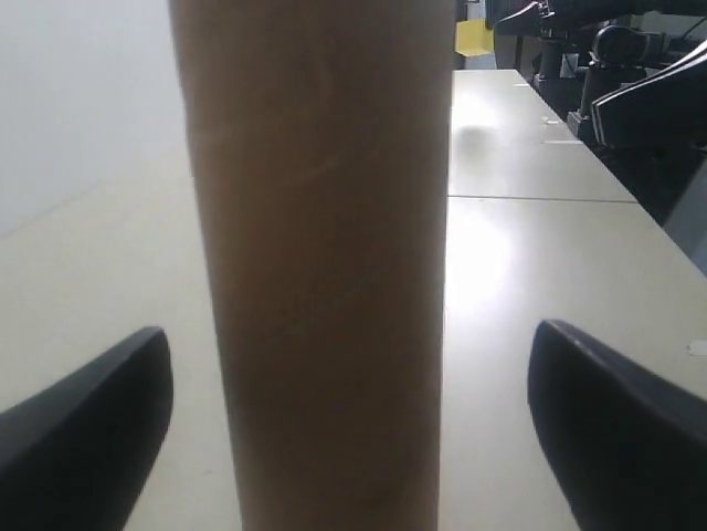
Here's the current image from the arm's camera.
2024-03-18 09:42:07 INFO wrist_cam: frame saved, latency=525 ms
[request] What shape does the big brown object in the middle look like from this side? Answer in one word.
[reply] Rectangular
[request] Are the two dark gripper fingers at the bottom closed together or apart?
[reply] The two gripper fingers are apart.
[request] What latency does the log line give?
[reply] 525 ms
[request] Distance of the spot at (499, 86) from the lens? Report lengths in metres. Digits only.
[reply] 1.398
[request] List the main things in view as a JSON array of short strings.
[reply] ["brown object", "pale tabletop", "two dark gripper fingers", "white wall", "yellow object", "black equipment"]
[request] What distance separates the spot at (702, 247) from the spot near (320, 266)? Report lengths in metres. Digits only.
[reply] 1.105
